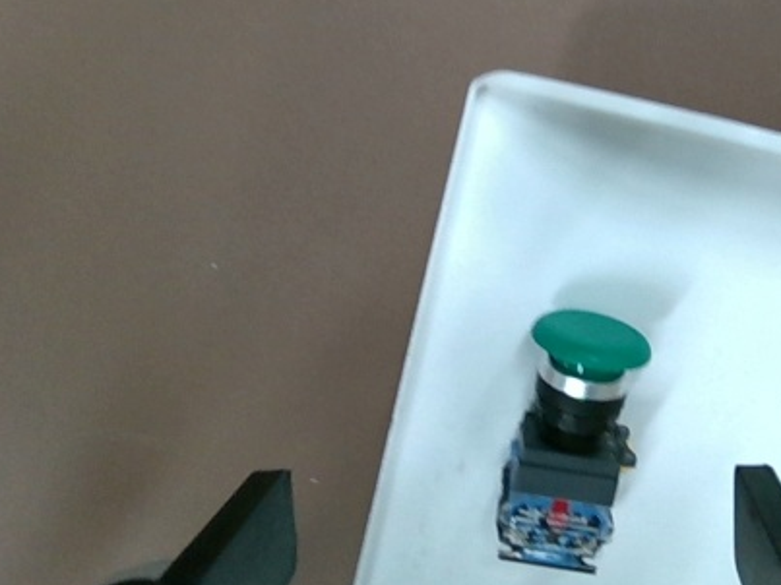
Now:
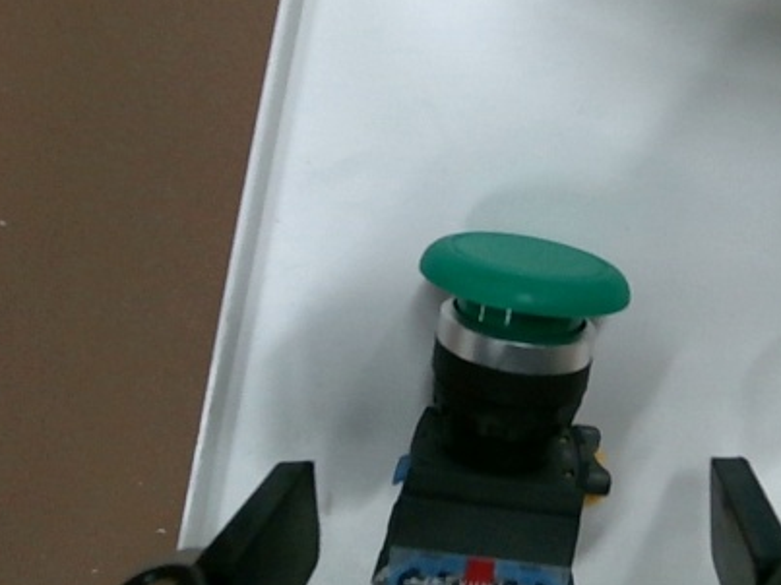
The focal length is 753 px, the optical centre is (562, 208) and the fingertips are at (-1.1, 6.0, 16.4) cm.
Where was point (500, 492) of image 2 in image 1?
[573, 463]
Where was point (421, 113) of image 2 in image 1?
[529, 234]
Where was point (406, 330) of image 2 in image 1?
[514, 362]
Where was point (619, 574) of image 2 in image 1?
[639, 509]
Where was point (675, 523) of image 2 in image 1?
[675, 480]
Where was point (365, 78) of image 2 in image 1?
[496, 213]
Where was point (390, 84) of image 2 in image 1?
[511, 217]
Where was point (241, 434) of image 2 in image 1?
[412, 425]
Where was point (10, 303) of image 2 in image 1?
[216, 319]
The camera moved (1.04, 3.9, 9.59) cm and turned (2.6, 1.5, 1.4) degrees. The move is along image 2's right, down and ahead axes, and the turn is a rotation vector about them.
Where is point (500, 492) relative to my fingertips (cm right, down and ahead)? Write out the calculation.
In image 1: (573, 463)
Lens distortion: small
With the camera's turn undone = (573, 463) rotated by (-2.6, -1.5, -1.4) degrees = (560, 502)
Parallax in x = 560 − 500 = 60 px
Pixels from centre = 560 − 562 = -2 px
Depth = (focal length × move right − pixels from centre × move ahead) / parallax = (753 × 1.04 − (-2) × 9.59) / 60 = (783.12 − (-19.18)) / 60 = 802.3 / 60 = 13.4 cm
Right of the camera = (x − centre x) × depth / focal length = (500 − 562) × 13.4 / 753 = -1.1 cm
Down from the camera = (y − centre y) × depth / focal length = (492 − 208) × 13.4 / 753 = 5.1 cm
Offset = (right, down, depth) − fingertips = (-1.1, 5.1, 13.4) − (-1.1, 6.0, 16.4) = (0.0, -0.9, -3.0) cm
Would the fingertips close on that exact spot? maybe
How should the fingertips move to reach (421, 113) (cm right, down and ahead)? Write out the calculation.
In image 1: (529, 234)
Lens distortion: small
With the camera's turn undone = (529, 234) rotated by (-2.6, -1.5, -1.4) degrees = (510, 269)
Parallax in y = 269 − 113 = 156 px
Pixels from centre = 269 − 208 = 61 px
Depth = (focal length × move down − pixels from centre × move ahead) / parallax = (753 × 3.9 − 61 × 9.59) / 156 = (2936.7 − 584.99) / 156 = 2351.71 / 156 = 15.1 cm
Right of the camera = (x − centre x) × depth / focal length = (421 − 562) × 15.1 / 753 = -2.8 cm
Down from the camera = (y − centre y) × depth / focal length = (113 − 208) × 15.1 / 753 = -1.9 cm
Offset = (right, down, depth) − fingertips = (-2.8, -1.9, 15.1) − (-1.1, 6.0, 16.4) = (-1.7, -7.9, -1.3) cm
Would the fingertips close on that exact spot? no
